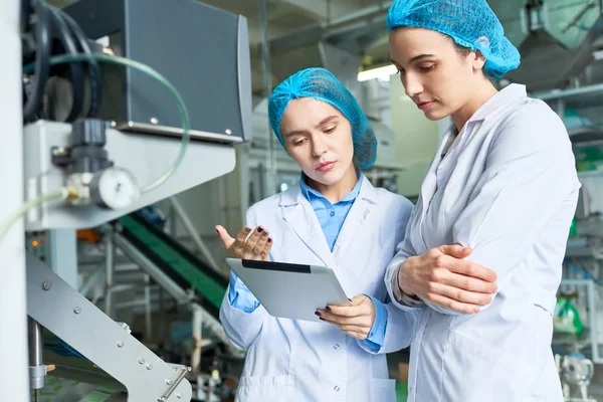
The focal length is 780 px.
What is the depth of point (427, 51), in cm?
130.2
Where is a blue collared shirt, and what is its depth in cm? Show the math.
Location: (331, 236)
Endpoints: (361, 174), (367, 345)
Apparent span = sqrt((367 - 361)**2 + (345 - 174)**2) = 171 px
True span ~ 35.2 cm
Distance from the camera = focal length * true span / apparent span = 780 * 35.2 / 171 = 160.6 cm
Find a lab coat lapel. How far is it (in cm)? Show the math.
Location: (432, 177)
Endpoints: (421, 221), (451, 127)
Apparent span = sqrt((451 - 421)**2 + (221 - 127)**2) = 99 px
True span ~ 17.7 cm
Distance from the camera = focal length * true span / apparent span = 780 * 17.7 / 99 = 139.5 cm
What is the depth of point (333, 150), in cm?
153.9
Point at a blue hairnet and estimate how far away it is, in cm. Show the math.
Location: (331, 96)
Endpoints: (283, 80), (376, 141)
Apparent span = sqrt((376 - 283)**2 + (141 - 80)**2) = 111 px
True span ~ 22.4 cm
Distance from the camera = focal length * true span / apparent span = 780 * 22.4 / 111 = 157.4 cm
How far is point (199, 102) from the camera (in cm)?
115.2
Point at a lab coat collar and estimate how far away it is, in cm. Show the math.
Location: (313, 225)
Endpoints: (289, 225), (376, 202)
Apparent span = sqrt((376 - 289)**2 + (225 - 202)**2) = 90 px
True span ~ 18.1 cm
Distance from the camera = focal length * true span / apparent span = 780 * 18.1 / 90 = 156.9 cm
